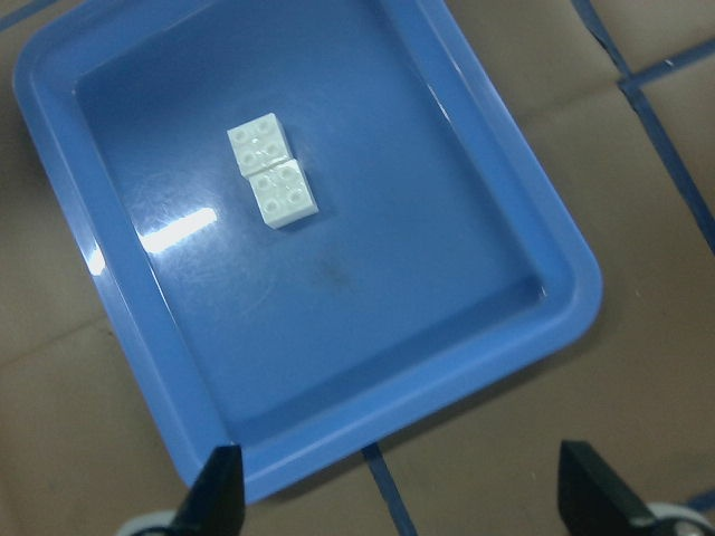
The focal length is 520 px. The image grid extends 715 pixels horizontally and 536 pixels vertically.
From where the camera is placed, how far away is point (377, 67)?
339 mm

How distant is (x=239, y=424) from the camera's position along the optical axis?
326 mm

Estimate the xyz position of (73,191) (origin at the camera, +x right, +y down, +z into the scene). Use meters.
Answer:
(-0.185, -0.046, 0.328)

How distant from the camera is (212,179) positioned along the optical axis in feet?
1.137

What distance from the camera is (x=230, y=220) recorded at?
0.342 m

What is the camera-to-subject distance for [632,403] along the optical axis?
0.980 ft

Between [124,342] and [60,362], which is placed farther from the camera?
[60,362]

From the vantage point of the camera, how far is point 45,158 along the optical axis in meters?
0.332

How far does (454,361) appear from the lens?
0.985 ft

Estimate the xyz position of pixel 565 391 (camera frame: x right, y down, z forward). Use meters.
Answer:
(0.119, 0.075, 0.304)

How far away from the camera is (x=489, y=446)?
1.005ft

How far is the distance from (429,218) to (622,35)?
16.7cm

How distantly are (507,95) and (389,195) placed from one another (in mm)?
99

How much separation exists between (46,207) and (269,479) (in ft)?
0.800

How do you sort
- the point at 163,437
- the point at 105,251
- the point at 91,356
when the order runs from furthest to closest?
the point at 91,356 → the point at 105,251 → the point at 163,437

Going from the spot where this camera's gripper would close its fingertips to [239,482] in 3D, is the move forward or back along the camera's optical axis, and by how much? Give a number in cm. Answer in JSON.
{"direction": "back", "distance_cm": 1.9}

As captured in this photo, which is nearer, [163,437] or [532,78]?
[163,437]

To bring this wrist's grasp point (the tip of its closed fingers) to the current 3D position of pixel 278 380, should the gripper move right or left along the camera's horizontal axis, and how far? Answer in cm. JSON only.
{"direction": "left", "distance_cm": 6.5}

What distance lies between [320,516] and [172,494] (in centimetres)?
9.6

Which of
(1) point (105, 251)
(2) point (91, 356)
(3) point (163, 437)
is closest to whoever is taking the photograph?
(3) point (163, 437)

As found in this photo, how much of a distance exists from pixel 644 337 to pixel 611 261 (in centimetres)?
4.8

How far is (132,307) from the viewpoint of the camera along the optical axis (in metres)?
0.322

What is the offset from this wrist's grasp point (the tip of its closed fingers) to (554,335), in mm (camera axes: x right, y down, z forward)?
(93, -21, 122)

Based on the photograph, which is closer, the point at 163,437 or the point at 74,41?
the point at 163,437

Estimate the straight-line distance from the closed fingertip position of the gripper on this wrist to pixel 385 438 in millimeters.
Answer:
161

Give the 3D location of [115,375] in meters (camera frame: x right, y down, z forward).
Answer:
(-0.164, 0.074, 0.340)

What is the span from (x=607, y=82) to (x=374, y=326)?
210 millimetres
